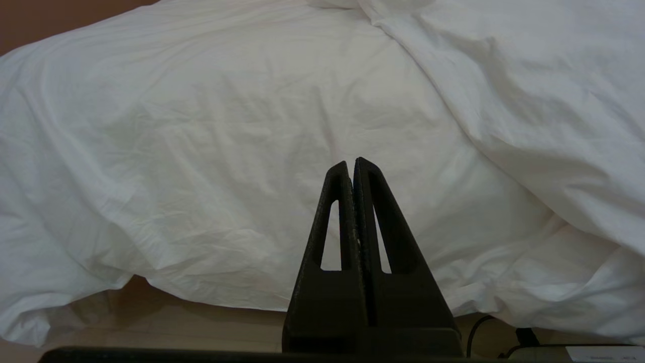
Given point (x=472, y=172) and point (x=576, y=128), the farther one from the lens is point (x=472, y=172).
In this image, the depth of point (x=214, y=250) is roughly 19.5 inches.
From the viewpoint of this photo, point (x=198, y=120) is 18.5 inches away.
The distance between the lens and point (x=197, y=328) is 31.7 inches.
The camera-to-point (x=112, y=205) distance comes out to 19.4 inches.
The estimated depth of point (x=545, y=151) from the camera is 13.3 inches.
